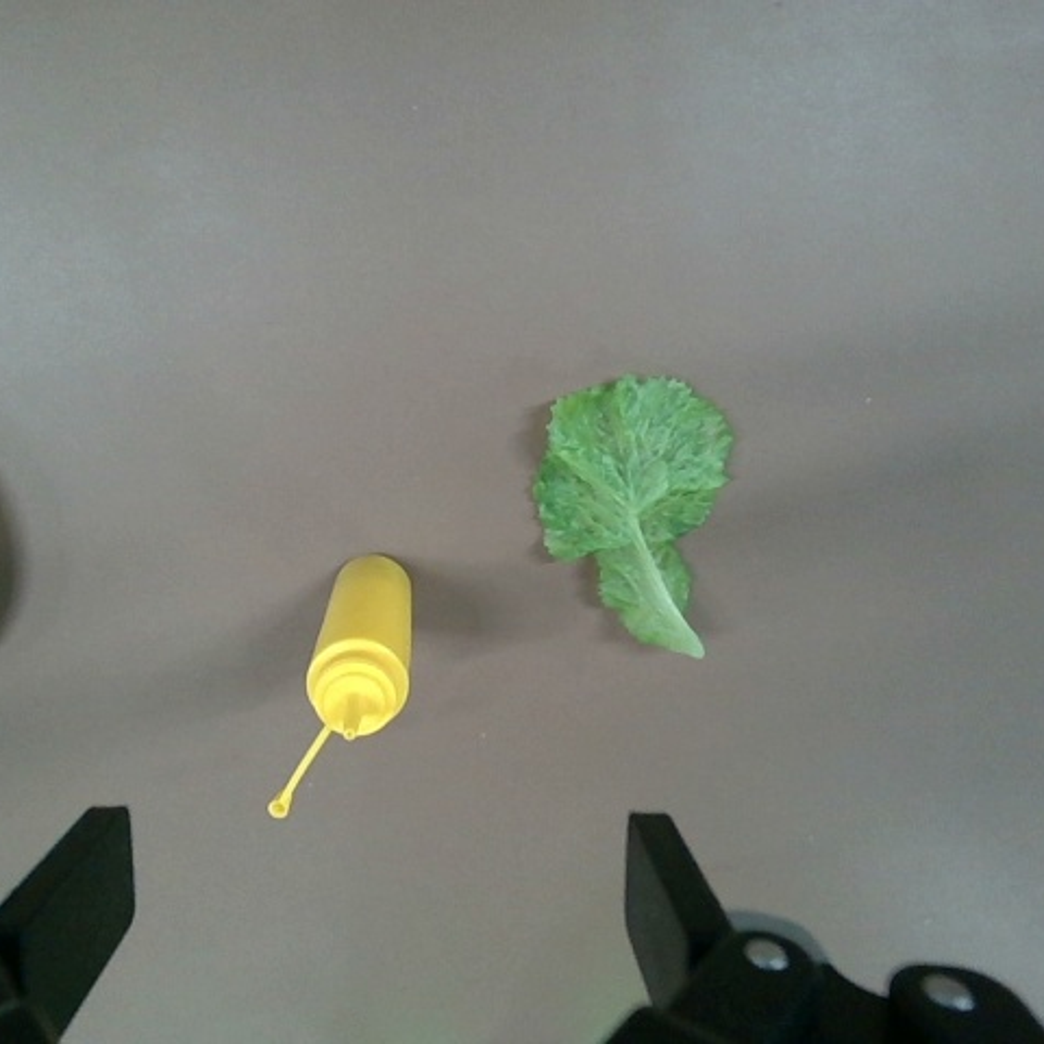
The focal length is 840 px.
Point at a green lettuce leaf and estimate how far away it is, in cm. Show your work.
Location: (634, 473)
Opposite edges: (613, 607), (645, 379)
Size in the image = sqrt((645 - 613)**2 + (607 - 379)**2) = 230 px
True size ~ 13.7 cm
Distance = focal length * true size / size in the image = 840 * 13.7 / 230 = 50.0 cm
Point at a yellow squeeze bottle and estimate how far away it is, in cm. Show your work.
Location: (357, 675)
Opposite edges: (307, 680), (401, 706)
Size in the image = sqrt((401 - 307)**2 + (706 - 680)**2) = 98 px
True size ~ 4.6 cm
Distance = focal length * true size / size in the image = 840 * 4.6 / 98 = 39.4 cm
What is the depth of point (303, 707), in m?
0.550
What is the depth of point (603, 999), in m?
0.622
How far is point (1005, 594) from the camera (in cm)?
53.0
